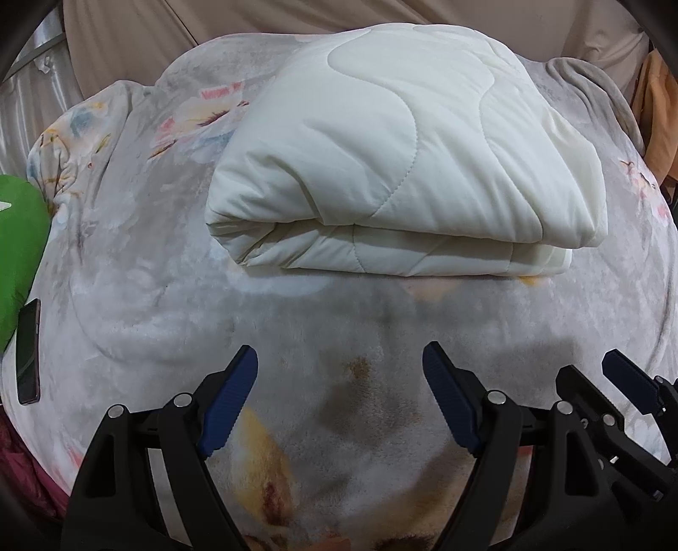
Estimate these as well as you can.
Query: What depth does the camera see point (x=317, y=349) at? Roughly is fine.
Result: About 151 mm.
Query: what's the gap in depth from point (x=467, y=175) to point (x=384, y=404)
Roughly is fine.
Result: It's 34 mm deeper.
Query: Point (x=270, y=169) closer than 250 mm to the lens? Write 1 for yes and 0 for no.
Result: 1
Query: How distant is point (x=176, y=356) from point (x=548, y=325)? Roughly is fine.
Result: About 268 mm.
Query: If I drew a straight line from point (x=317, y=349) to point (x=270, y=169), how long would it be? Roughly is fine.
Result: 102 mm or so.
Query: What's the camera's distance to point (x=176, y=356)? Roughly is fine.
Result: The depth is 152 mm.
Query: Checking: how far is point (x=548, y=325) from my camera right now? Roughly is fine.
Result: Maybe 143 mm.
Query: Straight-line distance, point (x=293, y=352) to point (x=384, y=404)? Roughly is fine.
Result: My estimate is 61 mm.
